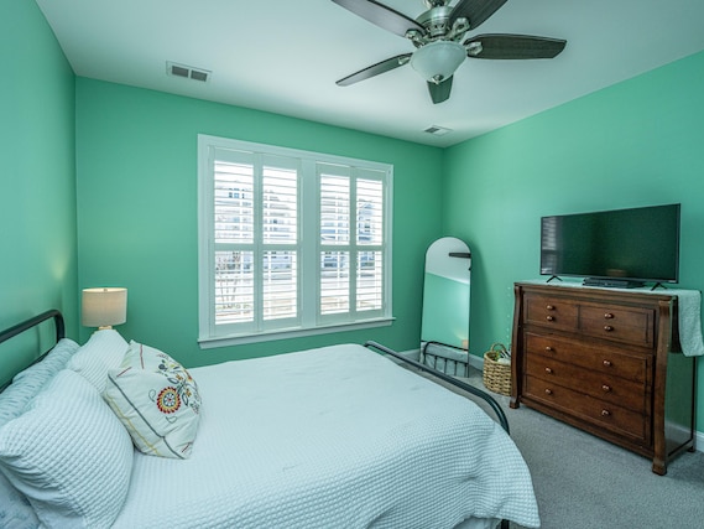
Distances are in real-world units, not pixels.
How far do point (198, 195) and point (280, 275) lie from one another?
106cm

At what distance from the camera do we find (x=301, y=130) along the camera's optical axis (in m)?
3.59

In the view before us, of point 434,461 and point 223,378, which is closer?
point 434,461

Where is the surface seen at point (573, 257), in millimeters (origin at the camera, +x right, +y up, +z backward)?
(1832, 62, -2857)

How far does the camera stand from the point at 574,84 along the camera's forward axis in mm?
2801

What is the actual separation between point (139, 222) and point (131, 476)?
7.57 feet

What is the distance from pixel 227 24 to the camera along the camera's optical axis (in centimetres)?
209

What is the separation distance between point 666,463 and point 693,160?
2013mm

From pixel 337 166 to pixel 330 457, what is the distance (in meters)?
3.11

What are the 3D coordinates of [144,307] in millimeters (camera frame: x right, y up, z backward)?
(-1762, -366, -2970)

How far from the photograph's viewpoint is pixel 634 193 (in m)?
2.71

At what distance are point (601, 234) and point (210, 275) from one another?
3271 mm

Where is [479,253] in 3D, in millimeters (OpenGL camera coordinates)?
(1505, 133, -4087)

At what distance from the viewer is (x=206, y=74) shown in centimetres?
268

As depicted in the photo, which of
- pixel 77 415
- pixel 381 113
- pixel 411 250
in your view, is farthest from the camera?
pixel 411 250

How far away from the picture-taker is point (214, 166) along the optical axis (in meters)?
3.19

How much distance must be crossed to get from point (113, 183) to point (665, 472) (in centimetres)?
437

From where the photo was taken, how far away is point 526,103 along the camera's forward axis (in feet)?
10.3

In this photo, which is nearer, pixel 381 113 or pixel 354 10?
pixel 354 10

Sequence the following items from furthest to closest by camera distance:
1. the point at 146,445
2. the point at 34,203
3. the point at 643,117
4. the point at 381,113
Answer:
the point at 381,113
the point at 643,117
the point at 34,203
the point at 146,445

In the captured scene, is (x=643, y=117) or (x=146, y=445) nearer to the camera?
(x=146, y=445)

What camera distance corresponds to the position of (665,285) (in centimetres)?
249

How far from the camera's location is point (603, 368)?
2471 millimetres
